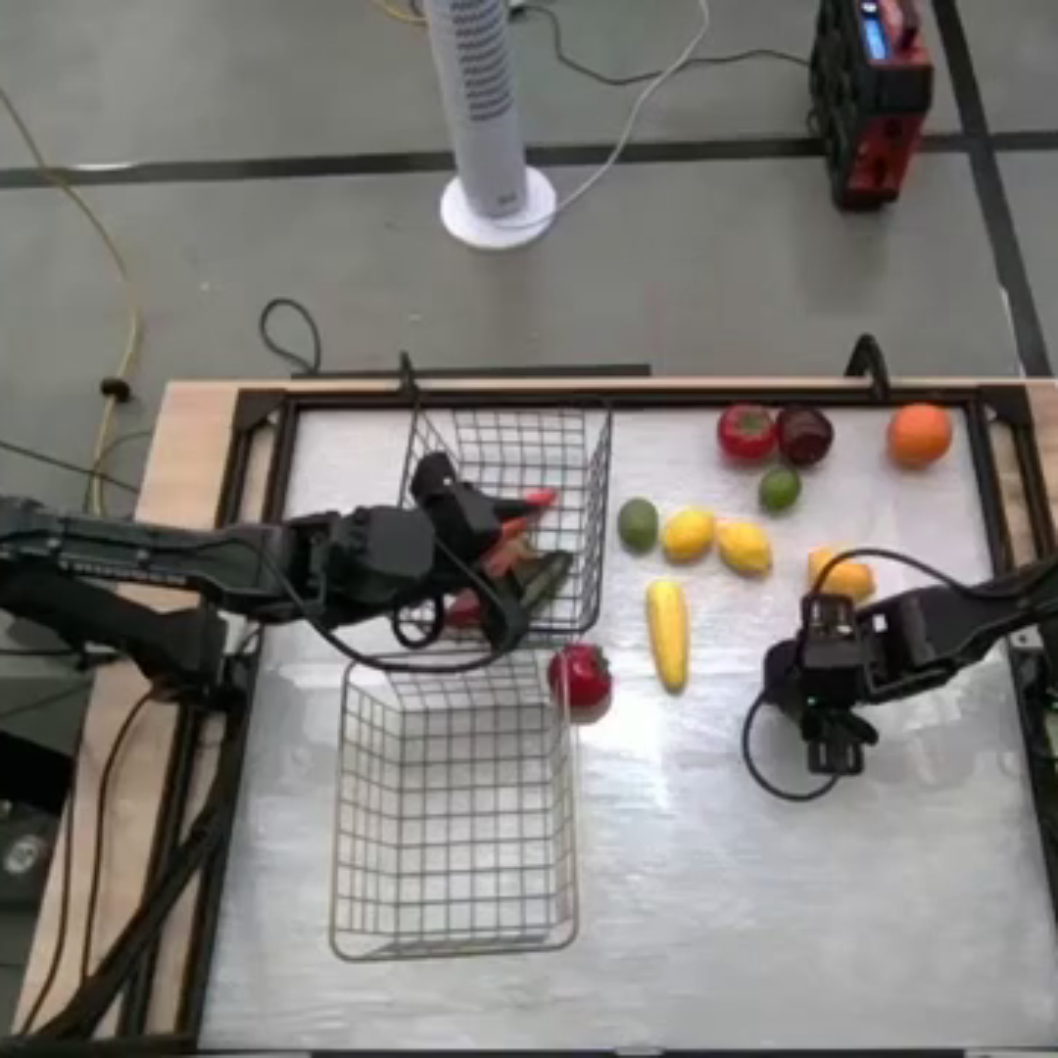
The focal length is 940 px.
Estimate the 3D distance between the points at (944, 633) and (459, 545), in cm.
40.0
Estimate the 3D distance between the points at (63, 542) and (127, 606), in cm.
18.5
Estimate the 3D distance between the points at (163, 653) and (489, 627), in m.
0.328
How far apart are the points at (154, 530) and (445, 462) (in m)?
0.240
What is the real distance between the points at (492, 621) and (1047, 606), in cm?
44.2
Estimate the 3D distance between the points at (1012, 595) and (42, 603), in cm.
78.7
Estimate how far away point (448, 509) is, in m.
0.764
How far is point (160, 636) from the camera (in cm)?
87.9
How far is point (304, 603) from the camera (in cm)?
71.4
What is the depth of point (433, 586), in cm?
78.7
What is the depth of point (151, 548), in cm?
70.5
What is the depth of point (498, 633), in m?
0.788
